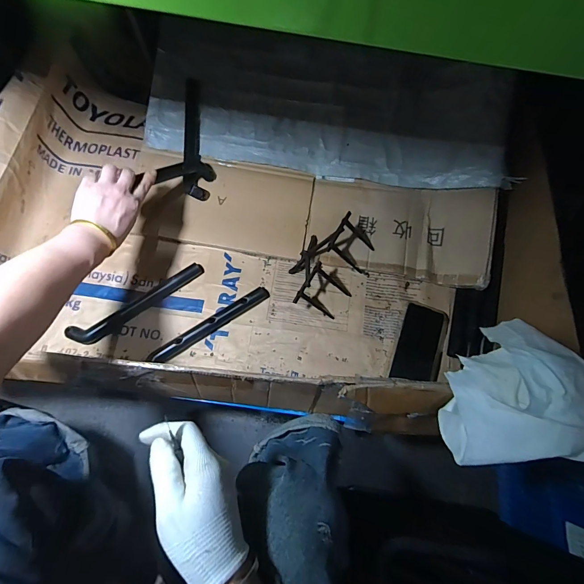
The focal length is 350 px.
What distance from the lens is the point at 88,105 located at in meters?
0.73

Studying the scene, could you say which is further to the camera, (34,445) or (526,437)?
(34,445)

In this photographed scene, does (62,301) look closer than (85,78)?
Yes

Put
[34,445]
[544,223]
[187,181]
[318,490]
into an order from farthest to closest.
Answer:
[187,181]
[544,223]
[34,445]
[318,490]

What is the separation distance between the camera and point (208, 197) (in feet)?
2.22

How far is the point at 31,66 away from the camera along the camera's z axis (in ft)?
1.92

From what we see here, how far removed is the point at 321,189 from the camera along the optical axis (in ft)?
2.31

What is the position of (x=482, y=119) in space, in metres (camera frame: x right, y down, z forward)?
(0.336, -0.303, 0.612)

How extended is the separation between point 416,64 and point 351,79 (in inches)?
4.67

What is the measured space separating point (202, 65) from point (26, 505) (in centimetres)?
74.7

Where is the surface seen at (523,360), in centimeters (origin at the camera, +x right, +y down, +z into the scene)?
(28.9, 8.6, 43.3)

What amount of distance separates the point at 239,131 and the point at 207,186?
0.433ft

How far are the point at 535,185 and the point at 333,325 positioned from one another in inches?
16.75

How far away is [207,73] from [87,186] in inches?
14.47

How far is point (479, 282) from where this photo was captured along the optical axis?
611 millimetres

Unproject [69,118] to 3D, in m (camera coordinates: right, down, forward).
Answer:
(-0.444, -0.348, 0.695)

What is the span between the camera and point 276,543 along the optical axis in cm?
32.0

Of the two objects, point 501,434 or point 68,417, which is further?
point 68,417

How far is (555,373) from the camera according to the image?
0.42 metres

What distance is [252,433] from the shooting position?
78.5 centimetres

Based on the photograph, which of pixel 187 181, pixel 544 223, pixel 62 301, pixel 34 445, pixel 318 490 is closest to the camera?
pixel 318 490

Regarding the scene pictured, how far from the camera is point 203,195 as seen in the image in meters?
0.67

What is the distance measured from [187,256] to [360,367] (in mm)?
379
